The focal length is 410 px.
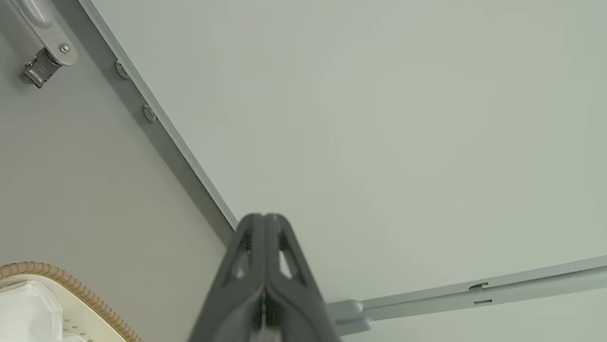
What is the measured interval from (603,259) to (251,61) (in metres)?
0.72

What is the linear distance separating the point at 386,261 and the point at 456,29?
17.89 inches

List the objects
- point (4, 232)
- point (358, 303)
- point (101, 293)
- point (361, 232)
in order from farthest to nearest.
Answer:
point (358, 303)
point (361, 232)
point (101, 293)
point (4, 232)

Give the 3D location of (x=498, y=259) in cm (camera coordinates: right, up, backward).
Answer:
(37.1, -17.0, -80.5)

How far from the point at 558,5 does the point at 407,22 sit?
18.0 centimetres

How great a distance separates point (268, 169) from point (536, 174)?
1.447ft

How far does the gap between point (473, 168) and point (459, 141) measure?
0.06m

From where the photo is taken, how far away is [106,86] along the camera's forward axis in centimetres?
70.7

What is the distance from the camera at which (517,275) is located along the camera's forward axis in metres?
0.82

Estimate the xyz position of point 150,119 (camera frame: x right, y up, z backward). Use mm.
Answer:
(-306, 106, -794)

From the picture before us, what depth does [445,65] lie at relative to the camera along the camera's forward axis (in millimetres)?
617

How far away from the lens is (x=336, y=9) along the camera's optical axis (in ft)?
1.95

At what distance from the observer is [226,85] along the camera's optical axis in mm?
671

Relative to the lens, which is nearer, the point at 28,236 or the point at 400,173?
the point at 28,236

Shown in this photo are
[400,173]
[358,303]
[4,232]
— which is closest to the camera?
[4,232]

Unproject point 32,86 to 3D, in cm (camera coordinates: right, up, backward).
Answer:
(-39.9, 12.8, -56.1)

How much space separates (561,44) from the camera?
0.58 m

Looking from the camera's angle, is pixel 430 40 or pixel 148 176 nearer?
pixel 430 40

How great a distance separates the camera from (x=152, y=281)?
65.9 cm

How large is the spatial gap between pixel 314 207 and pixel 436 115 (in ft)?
0.88

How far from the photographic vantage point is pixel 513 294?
2.775 feet

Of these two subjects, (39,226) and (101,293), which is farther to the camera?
(101,293)

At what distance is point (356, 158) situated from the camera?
2.358 feet
